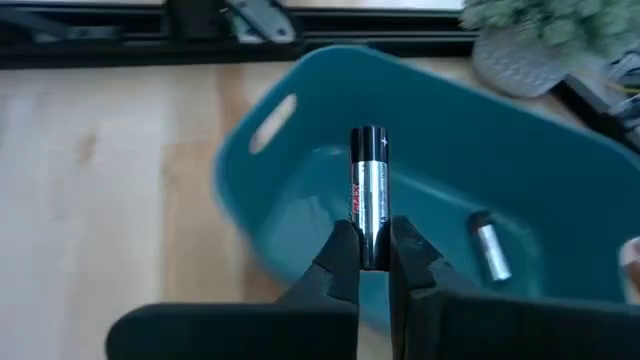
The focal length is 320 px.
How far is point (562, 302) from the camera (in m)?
0.036
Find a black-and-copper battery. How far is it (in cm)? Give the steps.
Position in the image: (370, 140)
Endpoints: (351, 198), (388, 198)
Apparent size = 388 - 351 = 37 px
Actual size: about 1.1 cm
Depth = focal length * actual size / apparent size = 320 * 1.1 / 37 = 9.5 cm
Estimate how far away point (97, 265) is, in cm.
17.5
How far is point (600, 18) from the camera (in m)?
0.250
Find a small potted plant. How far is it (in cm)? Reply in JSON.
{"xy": [538, 33], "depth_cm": 26.7}
